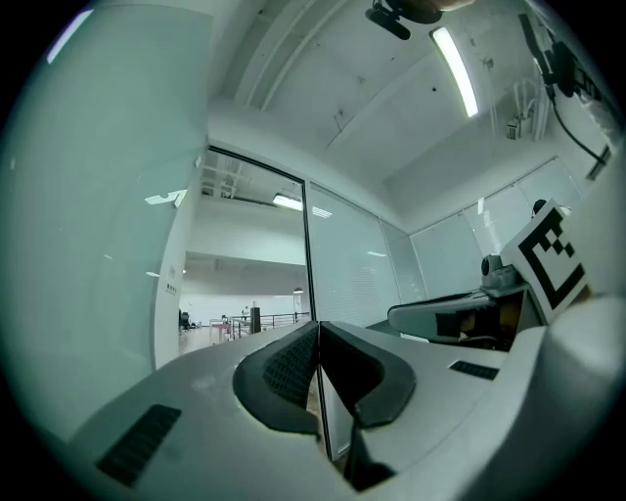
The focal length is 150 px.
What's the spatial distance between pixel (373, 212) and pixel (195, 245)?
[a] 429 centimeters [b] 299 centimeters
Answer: b
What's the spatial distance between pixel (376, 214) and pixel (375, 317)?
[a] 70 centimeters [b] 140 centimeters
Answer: b
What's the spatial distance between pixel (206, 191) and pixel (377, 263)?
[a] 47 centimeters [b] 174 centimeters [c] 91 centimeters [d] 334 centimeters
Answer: d
